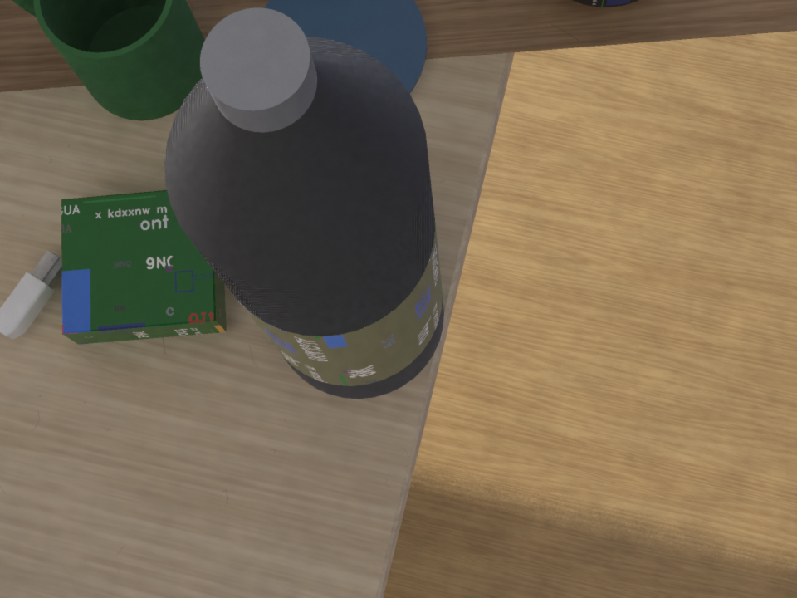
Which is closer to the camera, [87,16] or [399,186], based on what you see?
[399,186]

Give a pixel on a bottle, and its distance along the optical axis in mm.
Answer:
(312, 201), 373 mm

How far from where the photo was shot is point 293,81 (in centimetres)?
33.1

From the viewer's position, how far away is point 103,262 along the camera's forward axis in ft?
2.04

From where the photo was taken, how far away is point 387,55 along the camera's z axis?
0.66 meters

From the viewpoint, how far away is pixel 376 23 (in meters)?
0.67

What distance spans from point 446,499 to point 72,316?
0.90 metres

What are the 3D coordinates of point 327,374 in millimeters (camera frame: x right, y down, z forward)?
(-32, 34, 558)

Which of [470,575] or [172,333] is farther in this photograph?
[470,575]

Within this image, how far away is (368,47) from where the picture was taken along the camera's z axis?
2.181 feet

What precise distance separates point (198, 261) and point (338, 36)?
14.9 centimetres

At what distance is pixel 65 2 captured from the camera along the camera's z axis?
2.072 feet

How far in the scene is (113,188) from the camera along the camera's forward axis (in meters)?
0.66

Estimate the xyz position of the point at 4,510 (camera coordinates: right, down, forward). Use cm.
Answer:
(-19.9, 10.6, 62.2)

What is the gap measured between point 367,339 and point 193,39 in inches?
9.03

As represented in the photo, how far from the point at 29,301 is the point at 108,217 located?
0.06 metres

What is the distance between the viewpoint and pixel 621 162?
1542 mm

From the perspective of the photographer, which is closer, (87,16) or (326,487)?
(326,487)
